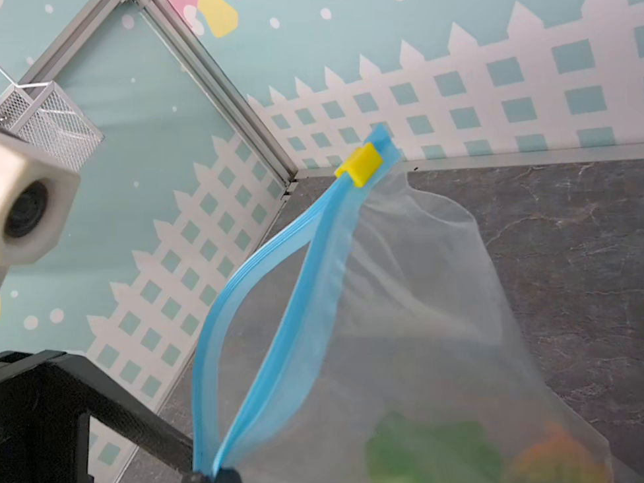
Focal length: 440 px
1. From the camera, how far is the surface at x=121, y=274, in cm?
about 66.4 cm
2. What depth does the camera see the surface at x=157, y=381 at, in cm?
about 72.4 cm
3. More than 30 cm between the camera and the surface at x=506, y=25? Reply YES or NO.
YES
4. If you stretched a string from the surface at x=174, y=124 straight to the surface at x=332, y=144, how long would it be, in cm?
about 26.8 cm
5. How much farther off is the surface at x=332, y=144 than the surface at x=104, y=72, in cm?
about 15.1 cm
